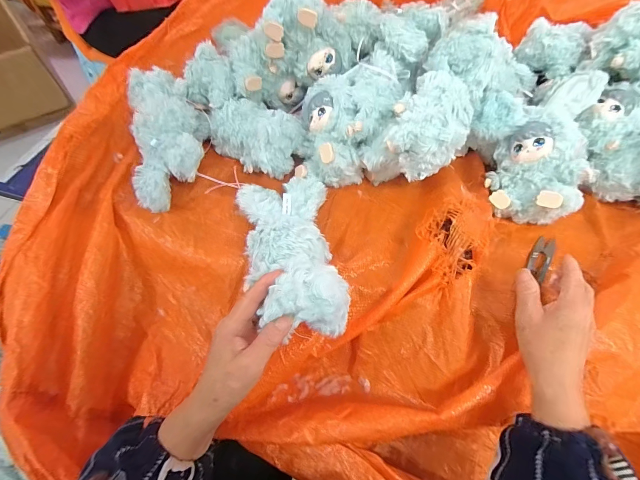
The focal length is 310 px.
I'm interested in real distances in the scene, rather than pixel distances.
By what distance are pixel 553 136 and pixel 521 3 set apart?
35.2cm

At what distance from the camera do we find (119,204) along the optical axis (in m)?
0.428

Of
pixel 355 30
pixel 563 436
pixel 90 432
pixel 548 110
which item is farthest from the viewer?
pixel 355 30

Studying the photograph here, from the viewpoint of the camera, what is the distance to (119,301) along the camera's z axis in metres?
0.416

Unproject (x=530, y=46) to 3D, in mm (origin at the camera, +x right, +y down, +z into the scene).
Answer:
(337, -309, 493)

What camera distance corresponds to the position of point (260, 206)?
384mm

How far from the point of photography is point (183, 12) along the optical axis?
1.581ft

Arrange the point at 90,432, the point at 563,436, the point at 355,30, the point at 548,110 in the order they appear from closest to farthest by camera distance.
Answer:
the point at 563,436, the point at 90,432, the point at 548,110, the point at 355,30

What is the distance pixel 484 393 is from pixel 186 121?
1.673 feet

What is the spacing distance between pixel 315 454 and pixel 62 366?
0.328 m

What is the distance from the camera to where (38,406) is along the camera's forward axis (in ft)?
1.113

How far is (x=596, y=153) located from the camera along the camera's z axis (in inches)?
16.86

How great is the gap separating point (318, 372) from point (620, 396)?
33.6 cm

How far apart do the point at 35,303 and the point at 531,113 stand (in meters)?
0.655

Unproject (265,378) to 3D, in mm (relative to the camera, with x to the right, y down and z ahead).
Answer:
(-63, 161, 357)

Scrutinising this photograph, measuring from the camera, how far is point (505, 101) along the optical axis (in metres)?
0.419

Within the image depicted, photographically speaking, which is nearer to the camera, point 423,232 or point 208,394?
point 208,394

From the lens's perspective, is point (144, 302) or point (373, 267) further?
point (144, 302)

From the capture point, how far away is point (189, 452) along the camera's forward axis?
278 mm

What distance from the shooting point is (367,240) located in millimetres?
409

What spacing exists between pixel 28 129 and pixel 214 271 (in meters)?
1.394

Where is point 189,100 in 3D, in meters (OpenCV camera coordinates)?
(-0.202, -0.216, 0.479)

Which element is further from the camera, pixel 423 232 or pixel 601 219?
pixel 601 219
